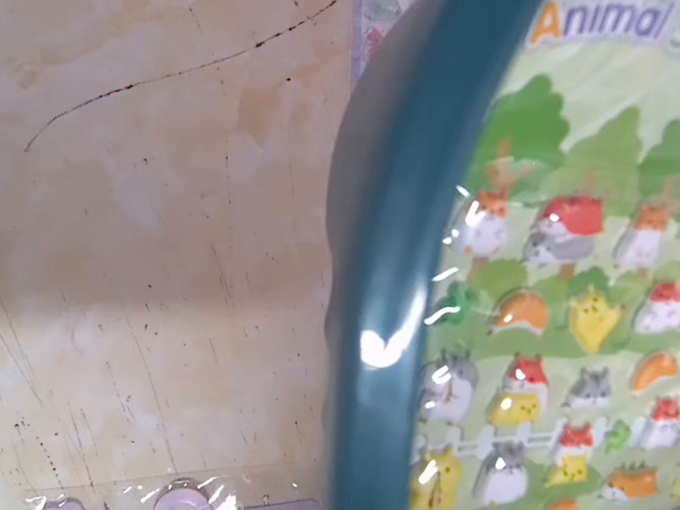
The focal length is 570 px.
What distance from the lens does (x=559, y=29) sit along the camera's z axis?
8.3 centimetres

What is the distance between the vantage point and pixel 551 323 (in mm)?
104

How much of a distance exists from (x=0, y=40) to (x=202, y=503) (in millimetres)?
157

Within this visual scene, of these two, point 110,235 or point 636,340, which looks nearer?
point 636,340

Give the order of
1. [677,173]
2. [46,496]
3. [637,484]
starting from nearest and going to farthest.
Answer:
1. [677,173]
2. [637,484]
3. [46,496]

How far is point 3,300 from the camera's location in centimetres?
17.8

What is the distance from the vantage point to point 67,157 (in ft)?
0.612

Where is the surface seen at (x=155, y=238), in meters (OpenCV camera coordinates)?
(-0.062, -0.005, 0.191)

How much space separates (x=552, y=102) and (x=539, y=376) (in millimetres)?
48

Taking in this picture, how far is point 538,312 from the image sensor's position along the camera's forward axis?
103mm

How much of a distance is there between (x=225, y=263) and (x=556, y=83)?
0.437 feet

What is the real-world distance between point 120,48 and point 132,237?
2.40 inches

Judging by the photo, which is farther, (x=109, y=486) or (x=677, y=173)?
(x=109, y=486)

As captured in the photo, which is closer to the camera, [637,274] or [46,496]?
[637,274]

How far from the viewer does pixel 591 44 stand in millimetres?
85

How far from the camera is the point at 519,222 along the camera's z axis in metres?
0.095

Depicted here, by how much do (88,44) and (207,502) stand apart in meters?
0.150

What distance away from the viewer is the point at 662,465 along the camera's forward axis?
123 mm

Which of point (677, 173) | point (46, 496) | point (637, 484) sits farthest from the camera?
point (46, 496)

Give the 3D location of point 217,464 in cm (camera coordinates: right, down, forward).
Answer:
(-4.1, 6.6, 18.8)

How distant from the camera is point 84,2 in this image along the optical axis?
0.633 feet

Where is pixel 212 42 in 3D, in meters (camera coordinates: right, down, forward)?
(-0.045, -0.070, 0.202)

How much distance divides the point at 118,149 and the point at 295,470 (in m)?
0.119
